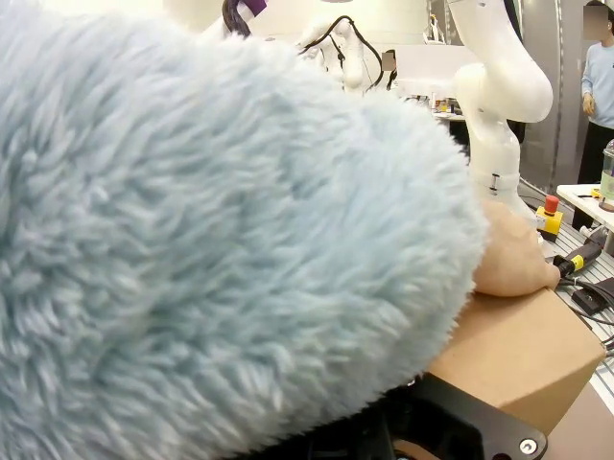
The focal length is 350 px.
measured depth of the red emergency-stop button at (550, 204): 69cm.
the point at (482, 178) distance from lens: 63cm.
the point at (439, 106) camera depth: 212cm.
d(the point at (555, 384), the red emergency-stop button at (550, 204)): 75cm.
